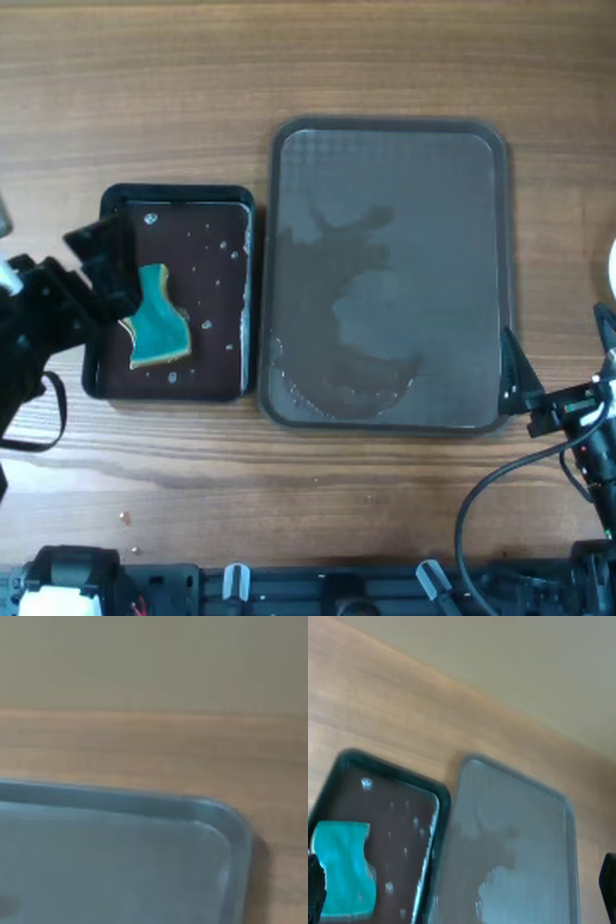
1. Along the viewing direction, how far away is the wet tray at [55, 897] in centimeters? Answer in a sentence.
I'd say 38 cm.
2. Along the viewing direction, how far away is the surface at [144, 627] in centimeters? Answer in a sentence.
I'd say 60 cm.
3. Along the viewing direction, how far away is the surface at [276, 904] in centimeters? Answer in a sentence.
I'd say 38 cm.
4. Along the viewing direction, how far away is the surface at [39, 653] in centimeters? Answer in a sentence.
I'd say 63 cm.
